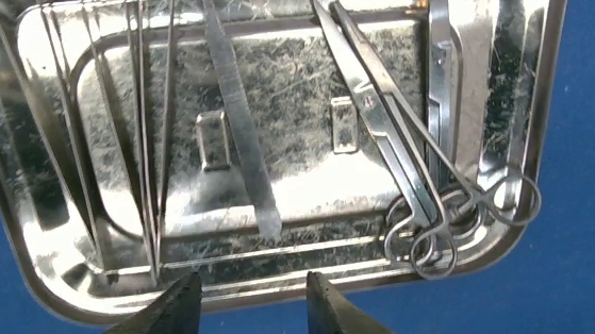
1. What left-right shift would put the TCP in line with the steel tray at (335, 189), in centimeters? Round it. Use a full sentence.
Lining my fingers up with the steel tray at (335, 189) takes a sideways move of 4 cm to the right.
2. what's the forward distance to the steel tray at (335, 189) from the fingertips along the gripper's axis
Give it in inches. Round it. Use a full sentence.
To be level with the steel tray at (335, 189), the gripper must still advance 2 in.
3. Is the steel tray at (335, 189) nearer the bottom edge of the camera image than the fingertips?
No.
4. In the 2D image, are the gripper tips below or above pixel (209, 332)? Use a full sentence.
In the 2D image, the gripper tips are above pixel (209, 332).
